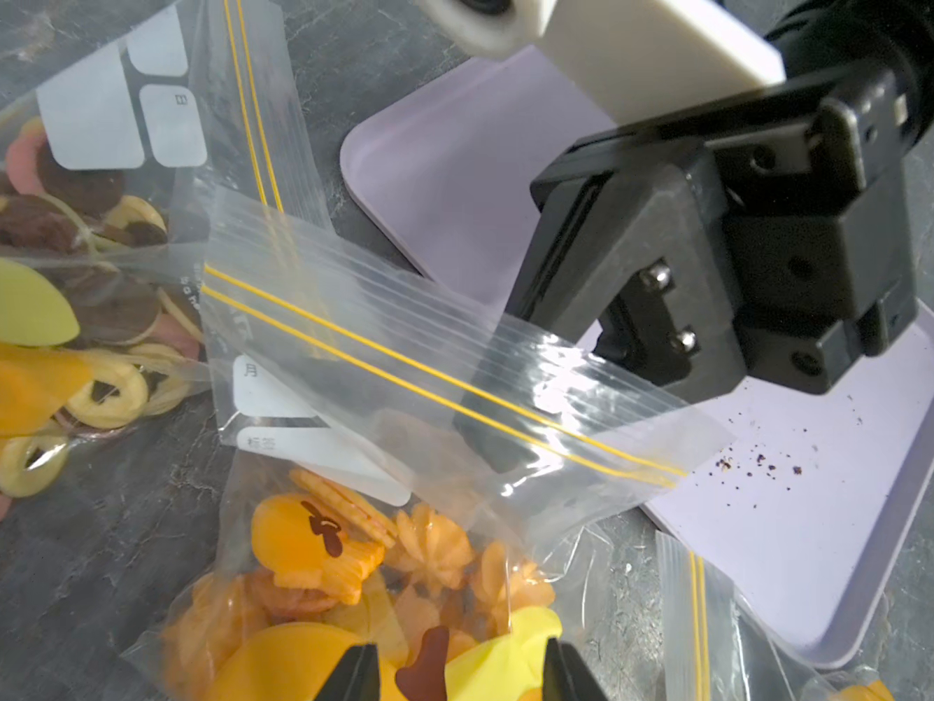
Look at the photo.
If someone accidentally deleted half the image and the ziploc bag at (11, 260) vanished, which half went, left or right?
left

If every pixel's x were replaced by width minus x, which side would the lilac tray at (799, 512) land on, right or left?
left

